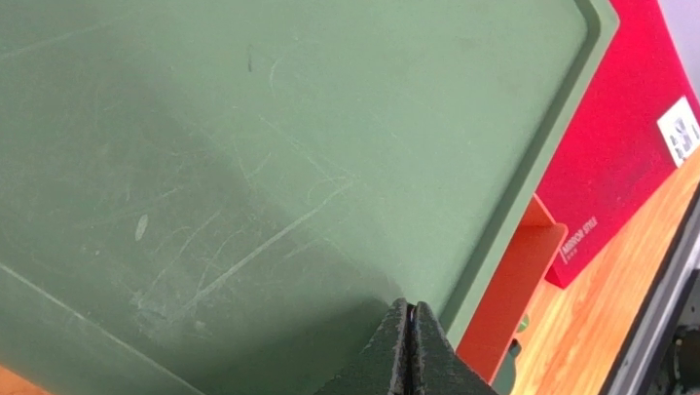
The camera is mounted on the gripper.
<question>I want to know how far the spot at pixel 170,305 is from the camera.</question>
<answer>11.8 centimeters</answer>
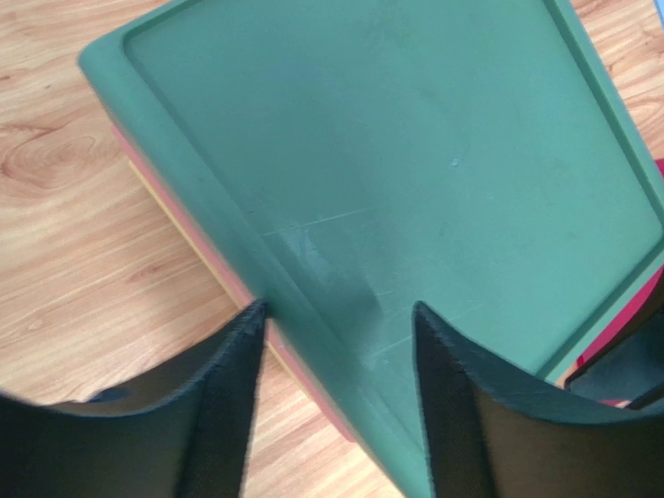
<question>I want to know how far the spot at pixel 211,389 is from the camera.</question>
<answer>8.7 centimeters</answer>
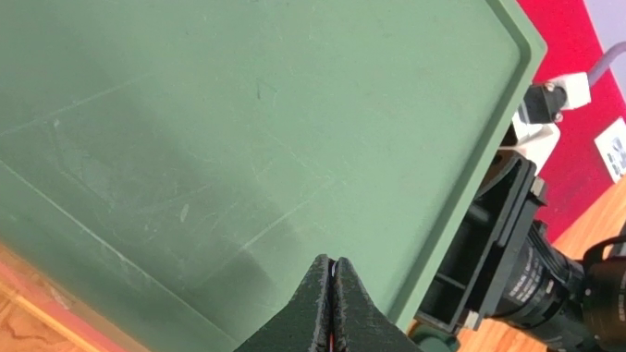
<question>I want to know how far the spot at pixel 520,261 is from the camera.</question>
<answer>31.7 centimeters</answer>
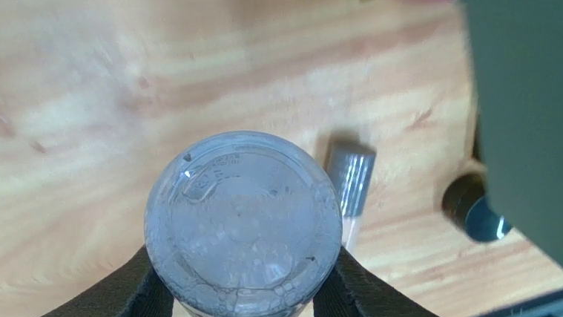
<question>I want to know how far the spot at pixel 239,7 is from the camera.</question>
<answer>29.4 centimeters</answer>
